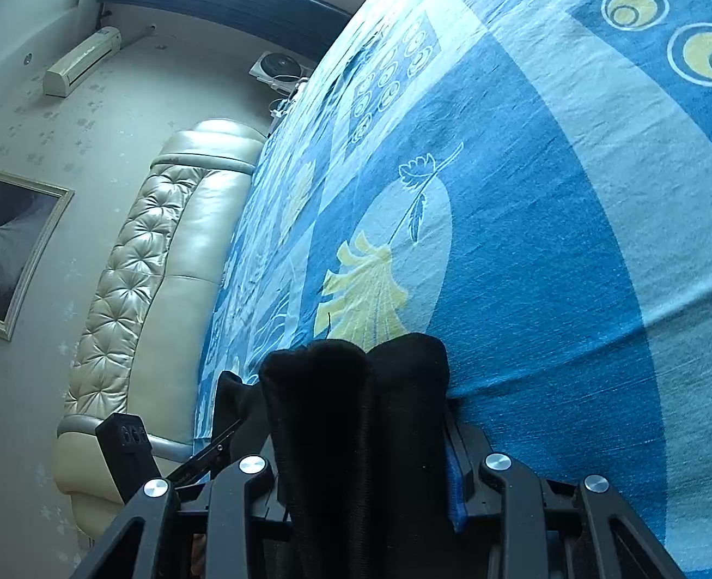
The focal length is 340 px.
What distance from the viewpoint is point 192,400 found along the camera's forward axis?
991mm

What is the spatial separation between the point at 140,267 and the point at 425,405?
54.65 inches

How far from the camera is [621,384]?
58 millimetres

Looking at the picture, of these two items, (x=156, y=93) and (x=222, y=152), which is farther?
(x=156, y=93)

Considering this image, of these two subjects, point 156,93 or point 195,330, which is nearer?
point 195,330

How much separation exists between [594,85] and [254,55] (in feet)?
9.828

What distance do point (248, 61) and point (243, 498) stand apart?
3.089 m

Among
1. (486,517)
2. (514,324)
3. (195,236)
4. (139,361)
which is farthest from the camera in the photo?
(195,236)

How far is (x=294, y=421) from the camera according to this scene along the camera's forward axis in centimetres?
8.1

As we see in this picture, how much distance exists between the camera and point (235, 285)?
0.848m

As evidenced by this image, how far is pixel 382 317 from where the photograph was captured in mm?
161

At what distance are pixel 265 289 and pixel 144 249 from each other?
3.499 ft

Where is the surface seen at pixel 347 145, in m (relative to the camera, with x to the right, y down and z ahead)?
(-0.010, -0.145, 0.316)

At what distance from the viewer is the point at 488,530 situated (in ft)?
0.182

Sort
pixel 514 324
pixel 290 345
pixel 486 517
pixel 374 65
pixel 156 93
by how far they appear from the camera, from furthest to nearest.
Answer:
pixel 156 93
pixel 374 65
pixel 290 345
pixel 514 324
pixel 486 517

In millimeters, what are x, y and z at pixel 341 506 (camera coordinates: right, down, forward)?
(-5, 57, 76)

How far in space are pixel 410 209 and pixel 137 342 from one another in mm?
1197

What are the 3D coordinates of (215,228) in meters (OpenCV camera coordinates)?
(-0.585, -0.262, 1.299)

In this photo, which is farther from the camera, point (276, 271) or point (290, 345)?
point (276, 271)

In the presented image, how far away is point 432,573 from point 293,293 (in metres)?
0.269

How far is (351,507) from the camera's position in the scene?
0.075m

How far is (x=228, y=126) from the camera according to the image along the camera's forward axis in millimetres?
1574

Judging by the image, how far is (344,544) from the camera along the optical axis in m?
0.070
